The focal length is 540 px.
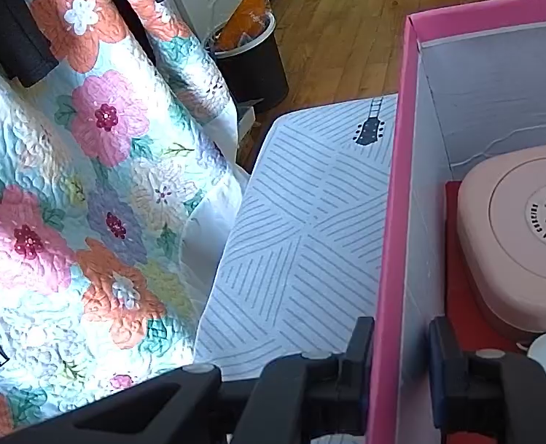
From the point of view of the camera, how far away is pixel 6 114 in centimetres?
64.3

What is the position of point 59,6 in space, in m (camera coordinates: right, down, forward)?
(-0.368, -0.341, 0.797)

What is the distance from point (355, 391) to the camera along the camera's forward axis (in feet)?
0.326

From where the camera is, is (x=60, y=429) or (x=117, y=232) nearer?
(x=60, y=429)

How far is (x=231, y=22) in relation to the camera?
138.8cm

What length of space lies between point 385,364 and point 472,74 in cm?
13.7

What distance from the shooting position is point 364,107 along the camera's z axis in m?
0.346

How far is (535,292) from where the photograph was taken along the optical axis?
15.9 centimetres

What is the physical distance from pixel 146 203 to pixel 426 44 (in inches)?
32.98

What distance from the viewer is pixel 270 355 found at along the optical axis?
0.251 meters

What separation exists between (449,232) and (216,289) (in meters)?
0.135

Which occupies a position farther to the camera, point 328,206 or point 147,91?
point 147,91

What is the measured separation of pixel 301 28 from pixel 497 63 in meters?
1.797

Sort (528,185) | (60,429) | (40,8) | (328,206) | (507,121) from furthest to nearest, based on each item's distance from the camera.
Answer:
(40,8) → (328,206) → (507,121) → (528,185) → (60,429)

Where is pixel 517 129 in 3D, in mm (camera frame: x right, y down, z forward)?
(104, -40, 215)

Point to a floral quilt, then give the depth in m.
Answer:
[29, 190], 0.687 m

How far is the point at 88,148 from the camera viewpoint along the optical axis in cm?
88.8

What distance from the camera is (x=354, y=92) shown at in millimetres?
1518
